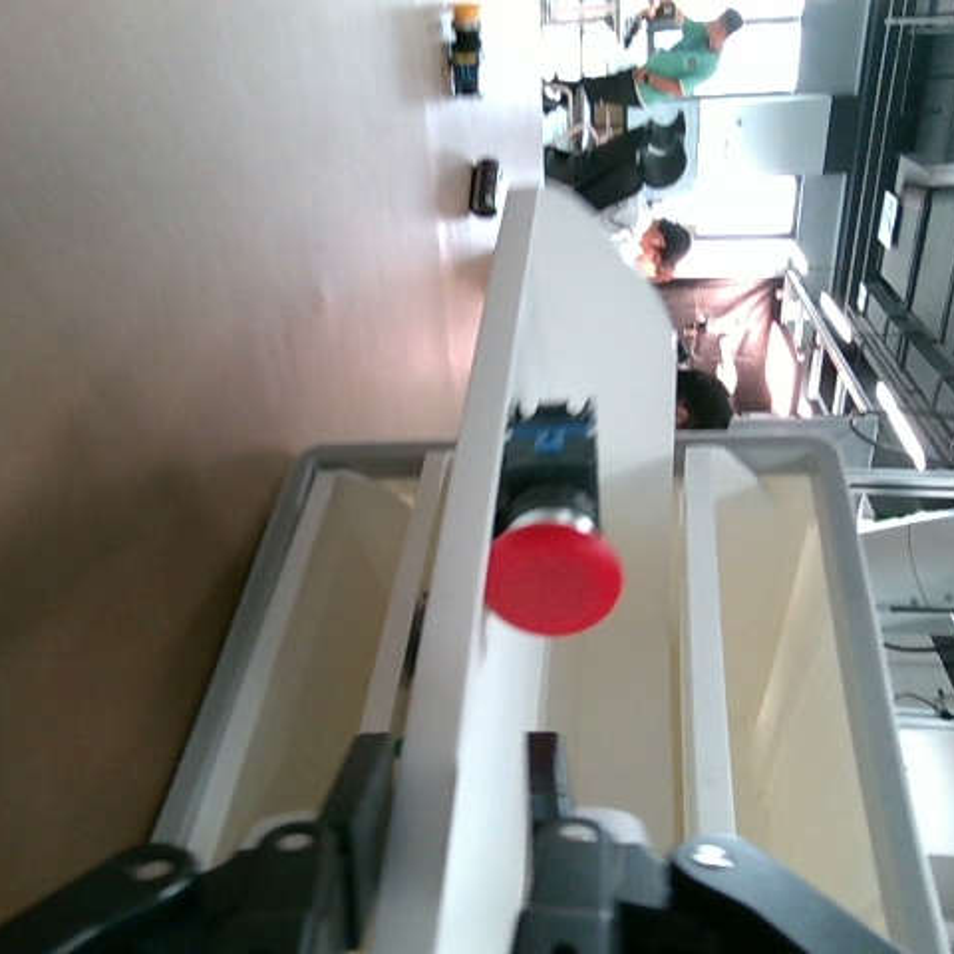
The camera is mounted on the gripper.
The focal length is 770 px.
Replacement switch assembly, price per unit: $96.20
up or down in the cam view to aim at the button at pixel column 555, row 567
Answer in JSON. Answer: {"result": "up"}
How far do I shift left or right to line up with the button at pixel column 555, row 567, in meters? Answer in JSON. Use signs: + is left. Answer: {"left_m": -0.022}
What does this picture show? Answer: A dark gripper holds a white panel or divider with a red mushroom-shaped push button resting by it, above a grey-rimmed bin in a busy indoor workspace.
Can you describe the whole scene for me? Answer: The view is turned on its side and shows a gripper at a white panel, with a red-capped button in front of it and a grey-rimmed bin with pale compartments around it. A plain brownish surface fills the left side, with a couple of small dark components lying on it. In the background there are several people, bright windows and ceiling lights.
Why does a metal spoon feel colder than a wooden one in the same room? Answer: Metal conducts heat away from your hand faster than wood does.
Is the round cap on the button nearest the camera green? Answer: No, that cap is red.
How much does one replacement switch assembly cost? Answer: $96.20 per unit
